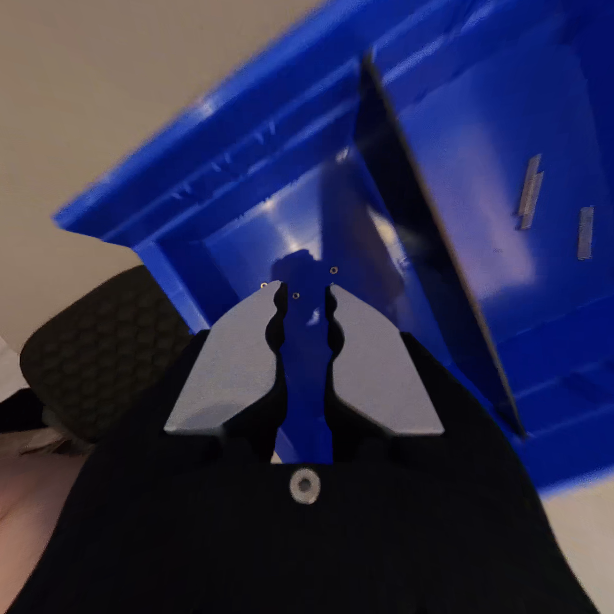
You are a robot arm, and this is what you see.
Prompt: how far between the point at (428, 386) and the point at (550, 338)
[centimetres] Roughly is fine.
Response: 18cm

Prompt: The point at (185, 162) nearer to the lens than the point at (550, 338)? (Y/N)
Response: Y

Prompt: In this picture, how far from the camera is the point at (6, 72)? [centimetres] Roughly is fine.
Response: 18cm

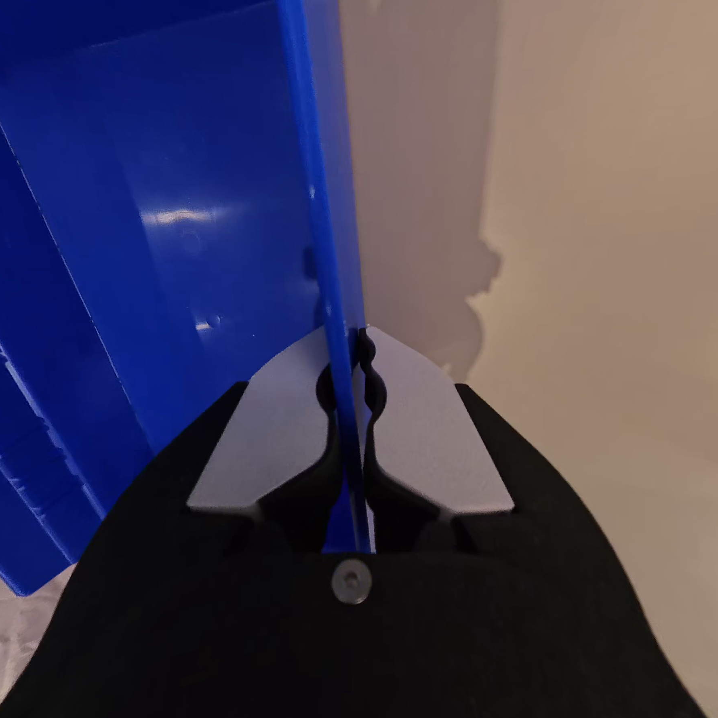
Prompt: how far between the point at (126, 154) and the point at (696, 376)
[centimetres] Roughly is fine.
Response: 30cm

Prompt: The point at (126, 154) nearer to the lens than the point at (108, 389)? (Y/N)
Response: Y

Prompt: In this picture, how far from the camera is the point at (480, 251)? [centimetres] Roughly is fine.
Response: 16cm

